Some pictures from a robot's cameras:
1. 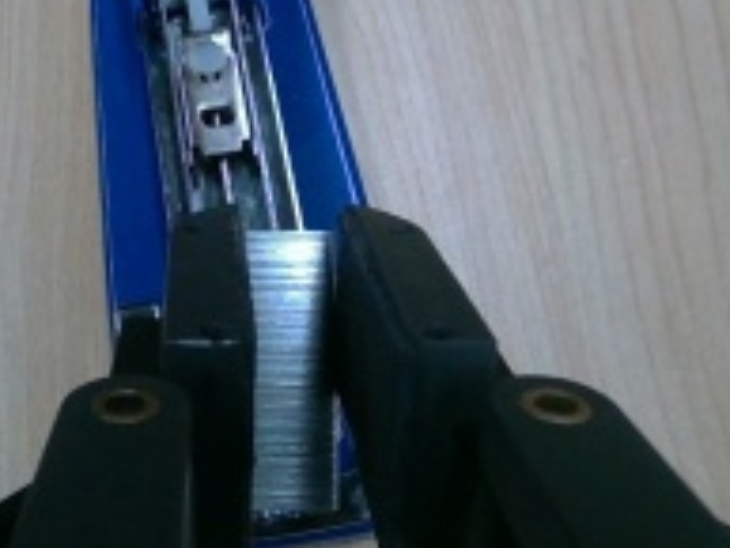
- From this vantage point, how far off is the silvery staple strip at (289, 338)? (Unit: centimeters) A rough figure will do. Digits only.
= 10
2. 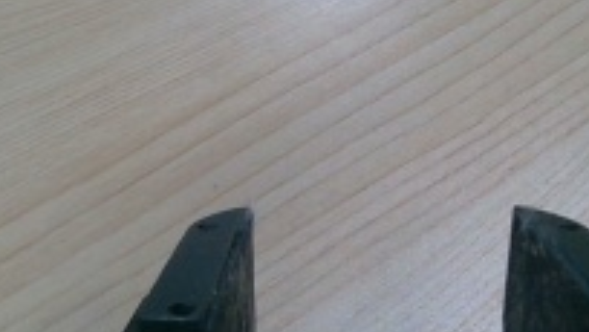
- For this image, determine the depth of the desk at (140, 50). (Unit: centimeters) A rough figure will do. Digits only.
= 22
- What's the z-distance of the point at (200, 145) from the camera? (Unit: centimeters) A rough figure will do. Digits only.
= 19
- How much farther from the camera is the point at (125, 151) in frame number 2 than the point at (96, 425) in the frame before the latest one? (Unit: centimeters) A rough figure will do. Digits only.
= 13
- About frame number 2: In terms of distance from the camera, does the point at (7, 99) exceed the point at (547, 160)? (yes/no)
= Yes
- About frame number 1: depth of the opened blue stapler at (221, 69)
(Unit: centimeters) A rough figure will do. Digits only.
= 15
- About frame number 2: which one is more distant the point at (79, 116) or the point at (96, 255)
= point at (79, 116)
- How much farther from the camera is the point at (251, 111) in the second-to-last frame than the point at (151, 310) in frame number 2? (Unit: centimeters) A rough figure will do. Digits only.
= 8
